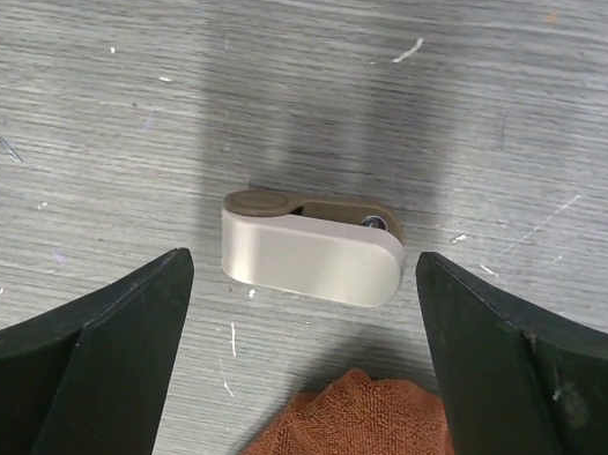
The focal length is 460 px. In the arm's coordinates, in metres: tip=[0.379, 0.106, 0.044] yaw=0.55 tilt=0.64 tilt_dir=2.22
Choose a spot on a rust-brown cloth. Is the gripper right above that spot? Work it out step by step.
Rust-brown cloth: pixel (350, 426)
Where the gripper would land: (302, 260)
Gap right in the image: about 0.017 m
Gap up in the image: about -0.066 m
Image right, in the arm's axes = (cos(yaw), sin(yaw)) = (cos(0.55), sin(0.55)) = (0.853, 0.523)
Image up, in the arm's axes = (-sin(yaw), cos(yaw)) = (-0.523, 0.853)
Move = gap right * image right + gap up * image up = 0.017 * (0.853, 0.523) + (-0.066) * (-0.523, 0.853) = (0.049, -0.047) m
Target = tip + move = (0.379, 0.106) + (0.049, -0.047) = (0.428, 0.059) m
Distance to move = sqrt(0.049^2 + (-0.047)^2) = 0.068 m
Lined up (within 0.02 m)? 0.068 >= 0.02, so no
